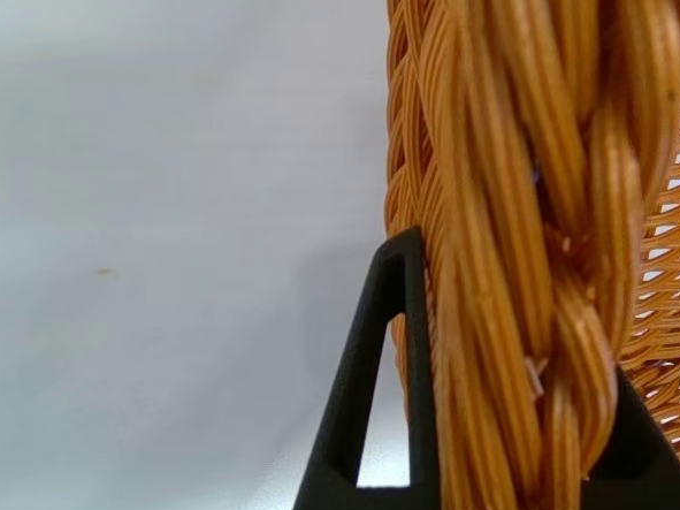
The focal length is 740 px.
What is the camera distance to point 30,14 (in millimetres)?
197

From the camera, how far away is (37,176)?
8.26 inches

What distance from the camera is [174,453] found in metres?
0.26

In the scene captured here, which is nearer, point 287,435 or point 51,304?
point 51,304

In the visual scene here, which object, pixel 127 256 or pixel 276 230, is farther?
pixel 276 230

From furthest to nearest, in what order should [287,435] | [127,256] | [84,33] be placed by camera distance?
1. [287,435]
2. [127,256]
3. [84,33]

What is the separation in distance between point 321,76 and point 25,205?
0.319 feet

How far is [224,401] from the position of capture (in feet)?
0.87

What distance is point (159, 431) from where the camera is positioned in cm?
25.4

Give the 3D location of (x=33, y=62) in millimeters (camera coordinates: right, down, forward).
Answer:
(-78, -49, 201)

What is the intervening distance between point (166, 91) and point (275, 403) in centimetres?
11.9

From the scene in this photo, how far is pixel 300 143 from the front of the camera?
0.816ft

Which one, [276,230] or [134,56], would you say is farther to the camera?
[276,230]

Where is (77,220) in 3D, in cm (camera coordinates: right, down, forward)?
(-7.4, -1.0, 21.9)

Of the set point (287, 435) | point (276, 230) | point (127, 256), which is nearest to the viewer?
point (127, 256)

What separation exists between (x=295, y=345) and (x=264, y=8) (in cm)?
11.6

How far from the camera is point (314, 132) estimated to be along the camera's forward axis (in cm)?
25.0

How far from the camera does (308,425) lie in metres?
0.29

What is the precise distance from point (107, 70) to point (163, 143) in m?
0.03

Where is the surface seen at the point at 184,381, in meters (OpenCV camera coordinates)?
(-0.051, 0.043, 0.253)

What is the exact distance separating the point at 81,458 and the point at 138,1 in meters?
0.14

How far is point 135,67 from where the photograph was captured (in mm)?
214

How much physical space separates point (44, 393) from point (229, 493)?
0.271 ft
